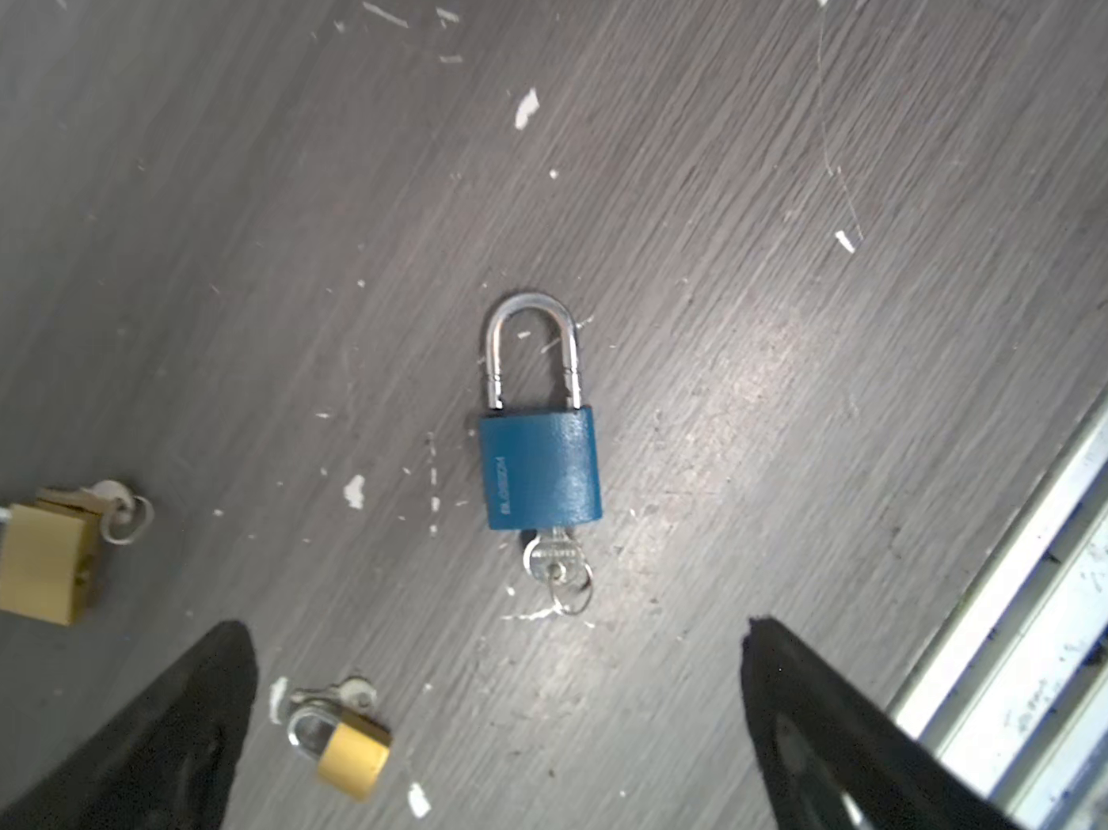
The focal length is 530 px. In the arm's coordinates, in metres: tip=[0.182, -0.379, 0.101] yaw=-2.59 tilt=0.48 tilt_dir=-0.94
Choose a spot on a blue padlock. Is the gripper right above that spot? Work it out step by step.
Blue padlock: pixel (542, 467)
Where the gripper would land: (496, 523)
Offset right in the image ≈ 0.015 m
Offset up in the image ≈ 0.018 m
Image right, in the arm's axes = (cos(yaw), sin(yaw)) = (cos(-2.59), sin(-2.59)) = (-0.852, -0.524)
Image up, in the arm's axes = (-sin(yaw), cos(yaw)) = (0.524, -0.852)
Move = offset right × image right + offset up × image up = 0.015 × (-0.852, -0.524) + 0.018 × (0.524, -0.852) = (-0.003, -0.023) m
Goal = tip + move = (0.182, -0.379) + (-0.003, -0.023) = (0.179, -0.402) m
Distance to move = √((-0.003)² + (-0.023)²) = 0.023 m
Lined up (within 0.02 m)? 0.023 ≥ 0.02, so no
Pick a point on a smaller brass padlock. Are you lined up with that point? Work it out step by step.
Smaller brass padlock: pixel (350, 746)
Where the gripper would land: (496, 523)
Offset right in the image ≈ -0.050 m
Offset up in the image ≈ -0.072 m
Image right, in the arm's axes = (cos(yaw), sin(yaw)) = (cos(-2.59), sin(-2.59)) = (-0.852, -0.524)
Image up, in the arm's axes = (-sin(yaw), cos(yaw)) = (0.524, -0.852)
Move = offset right × image right + offset up × image up = -0.050 × (-0.852, -0.524) + (-0.072) × (0.524, -0.852) = (0.005, 0.088) m
Goal = tip + move = (0.182, -0.379) + (0.005, 0.088) = (0.187, -0.291) m
Distance to move = √(0.005² + 0.088²) = 0.088 m
Lined up (within 0.02 m)? 0.088 ≥ 0.02, so no
